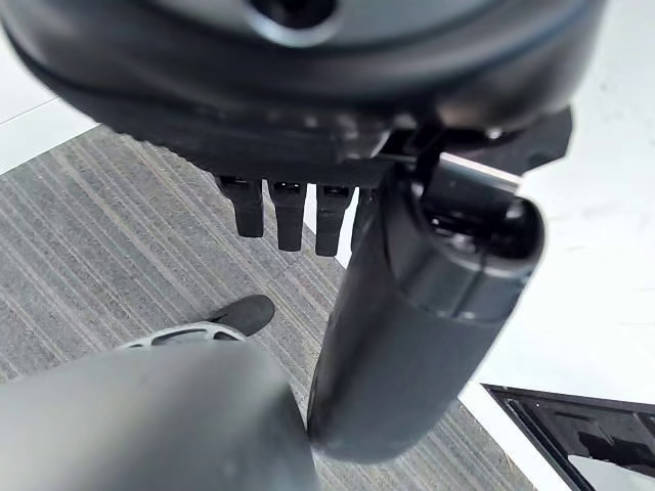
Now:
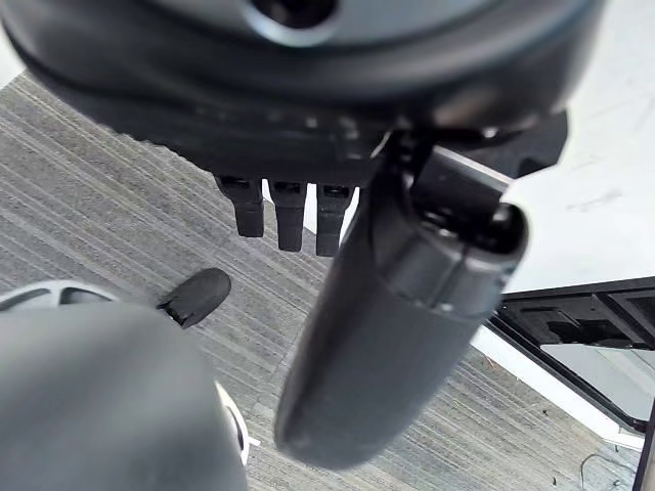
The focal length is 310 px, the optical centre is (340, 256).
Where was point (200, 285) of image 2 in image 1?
[247, 308]
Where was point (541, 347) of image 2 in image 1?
[569, 458]
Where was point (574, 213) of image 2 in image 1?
[629, 329]
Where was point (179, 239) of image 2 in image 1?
[240, 262]
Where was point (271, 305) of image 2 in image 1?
[304, 343]
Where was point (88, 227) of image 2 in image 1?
[169, 234]
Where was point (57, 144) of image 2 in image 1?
[166, 160]
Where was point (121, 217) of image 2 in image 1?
[198, 232]
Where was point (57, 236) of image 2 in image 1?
[142, 236]
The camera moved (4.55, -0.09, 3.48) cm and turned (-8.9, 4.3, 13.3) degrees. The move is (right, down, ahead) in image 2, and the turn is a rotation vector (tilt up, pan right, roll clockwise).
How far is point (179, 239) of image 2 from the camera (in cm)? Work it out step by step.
In image 1: (240, 262)
Lens distortion: small
Corrected for the turn = (240, 262) rotated by (8.9, -4.3, -13.3) degrees = (212, 240)
Disparity in x = 212 - 179 = 33 px
Pixels from centre = 212 - 340 = -128 px
Depth = (focal length * move right - pixels from centre * move ahead) / disparity = (310 * 4.55 - (-128) * 3.48) / 33 = (1410.5 - (-445.44)) / 33 = 1855.94 / 33 = 56.2 cm
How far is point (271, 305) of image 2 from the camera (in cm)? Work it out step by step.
In image 1: (304, 343)
Lens distortion: small
Corrected for the turn = (304, 343) rotated by (8.9, -4.3, -13.3) degrees = (297, 302)
Disparity in x = 297 - 271 = 26 px
Pixels from centre = 297 - 340 = -43 px
Depth = (focal length * move right - pixels from centre * move ahead) / disparity = (310 * 4.55 - (-43) * 3.48) / 26 = (1410.5 - (-149.64)) / 26 = 1560.14 / 26 = 60.0 cm
